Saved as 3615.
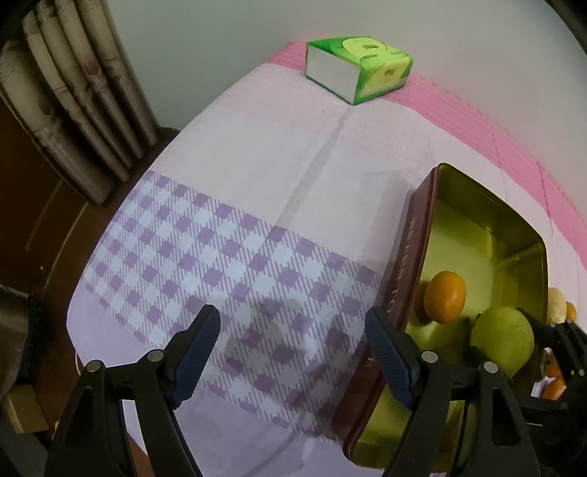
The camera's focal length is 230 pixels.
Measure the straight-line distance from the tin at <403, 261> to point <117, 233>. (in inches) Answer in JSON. {"estimate_in": 9.9}
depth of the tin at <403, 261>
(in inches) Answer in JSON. {"estimate_in": 6.2}
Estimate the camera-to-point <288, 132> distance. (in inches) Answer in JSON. {"estimate_in": 9.0}
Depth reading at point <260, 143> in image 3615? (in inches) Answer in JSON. {"estimate_in": 8.8}
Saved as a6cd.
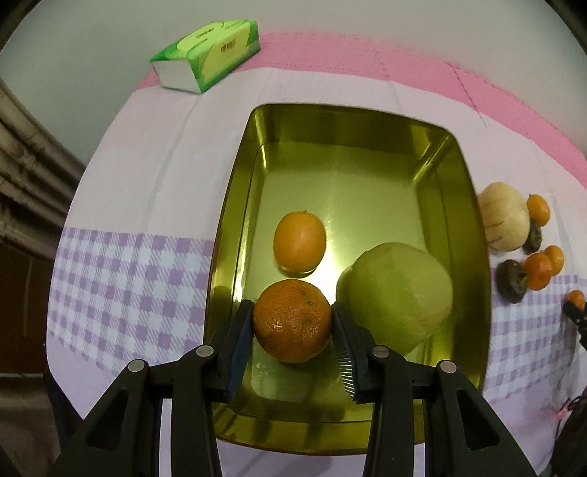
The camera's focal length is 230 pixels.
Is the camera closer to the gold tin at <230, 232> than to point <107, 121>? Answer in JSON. {"estimate": true}
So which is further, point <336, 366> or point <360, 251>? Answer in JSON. {"estimate": "point <360, 251>"}
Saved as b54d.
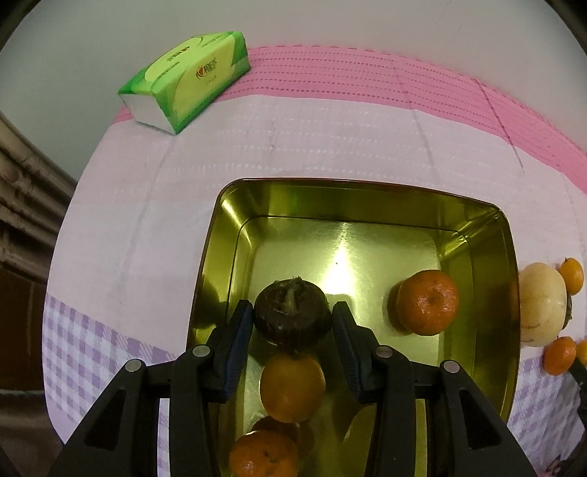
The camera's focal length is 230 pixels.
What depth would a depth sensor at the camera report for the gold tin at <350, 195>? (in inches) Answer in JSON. {"estimate_in": 4.9}
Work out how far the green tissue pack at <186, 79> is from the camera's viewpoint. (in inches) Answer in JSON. {"estimate_in": 6.8}
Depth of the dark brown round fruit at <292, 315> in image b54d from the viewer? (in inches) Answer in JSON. {"estimate_in": 4.2}
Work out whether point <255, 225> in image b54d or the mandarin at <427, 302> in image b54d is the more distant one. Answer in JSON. {"estimate": "point <255, 225> in image b54d"}
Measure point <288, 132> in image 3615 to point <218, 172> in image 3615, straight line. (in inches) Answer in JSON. {"estimate_in": 3.4}
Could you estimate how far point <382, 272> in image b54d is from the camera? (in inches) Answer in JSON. {"estimate_in": 5.7}
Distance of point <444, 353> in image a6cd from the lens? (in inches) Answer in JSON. {"estimate_in": 5.6}
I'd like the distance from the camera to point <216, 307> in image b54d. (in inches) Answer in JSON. {"estimate_in": 4.7}
